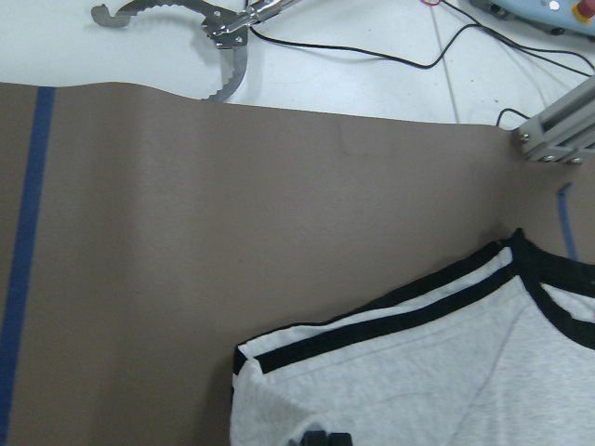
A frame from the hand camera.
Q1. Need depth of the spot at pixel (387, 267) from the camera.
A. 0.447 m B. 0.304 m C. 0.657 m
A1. B

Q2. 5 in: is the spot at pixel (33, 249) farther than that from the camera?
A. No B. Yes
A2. B

